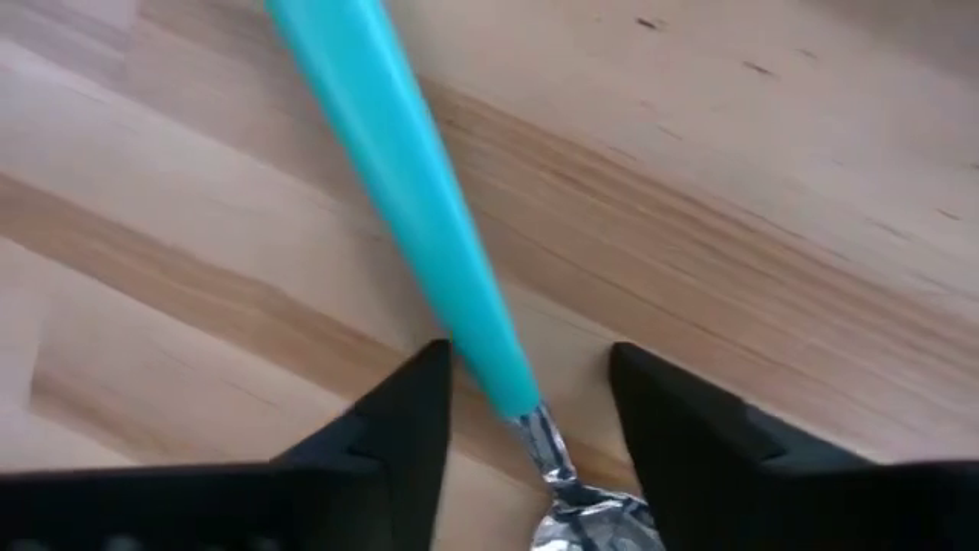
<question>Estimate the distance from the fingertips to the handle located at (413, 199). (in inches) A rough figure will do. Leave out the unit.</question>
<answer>2</answer>
